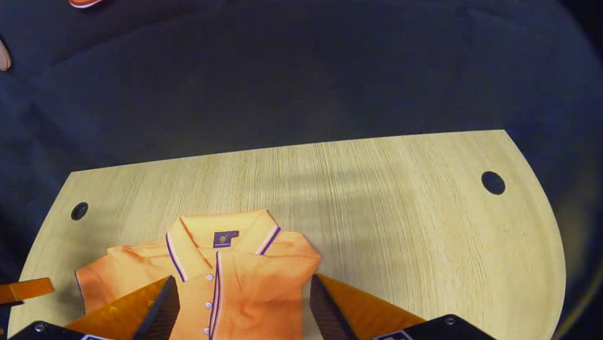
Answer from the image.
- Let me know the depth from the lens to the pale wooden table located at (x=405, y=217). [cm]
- About 36.9 centimetres
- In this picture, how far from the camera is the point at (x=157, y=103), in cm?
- About 36.1 centimetres
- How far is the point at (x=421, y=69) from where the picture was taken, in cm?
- About 33.9 centimetres
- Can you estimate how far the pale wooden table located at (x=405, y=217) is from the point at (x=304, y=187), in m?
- About 0.173 metres
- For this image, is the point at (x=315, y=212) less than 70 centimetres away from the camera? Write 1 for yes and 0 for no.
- 1
